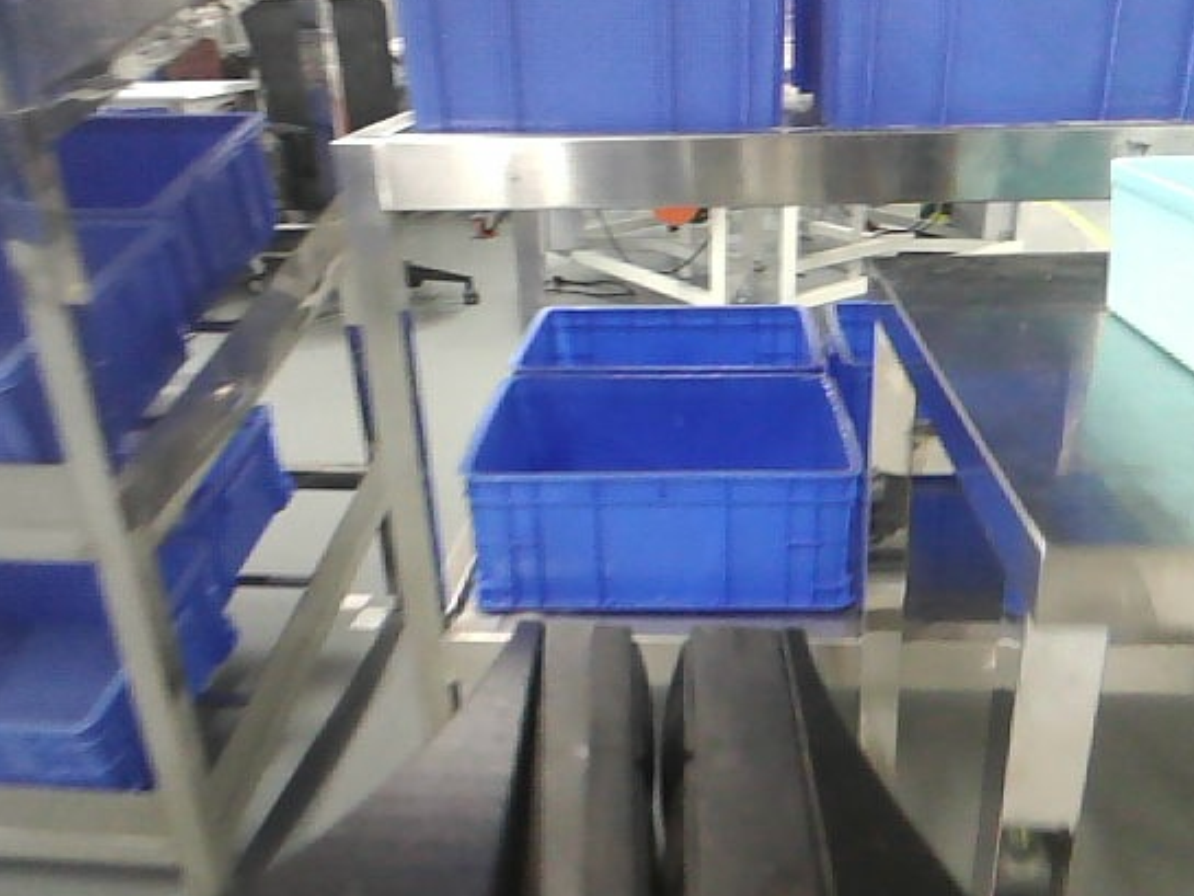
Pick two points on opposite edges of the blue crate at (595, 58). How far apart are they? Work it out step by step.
Physical size ~ 30.8 cm
Endpoints: (408, 58), (781, 58)
Size in the image = 781 - 408 = 373 px
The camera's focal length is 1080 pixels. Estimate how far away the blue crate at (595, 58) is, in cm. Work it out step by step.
Distance = focal length * physical size / size in the image = 1080 * 30.8 / 373 = 89.2 cm
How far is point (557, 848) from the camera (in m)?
0.083
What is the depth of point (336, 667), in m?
1.695
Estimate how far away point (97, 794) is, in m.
1.199
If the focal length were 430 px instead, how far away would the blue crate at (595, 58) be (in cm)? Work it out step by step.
Distance = focal length * physical size / size in the image = 430 * 30.8 / 373 = 35.5 cm
